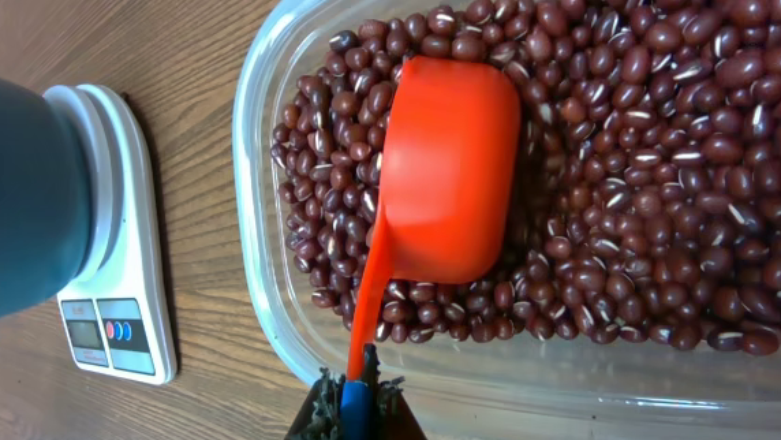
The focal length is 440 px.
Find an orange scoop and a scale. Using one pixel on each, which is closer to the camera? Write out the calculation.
Orange scoop: at (456, 115), depth ≈ 10.2 cm
Scale: at (114, 298), depth ≈ 31.3 cm
Comparison: 10.2 < 31.3
Closer to the camera: orange scoop
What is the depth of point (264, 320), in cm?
13.3
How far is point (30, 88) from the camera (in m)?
0.455
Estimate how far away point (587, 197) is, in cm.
11.7
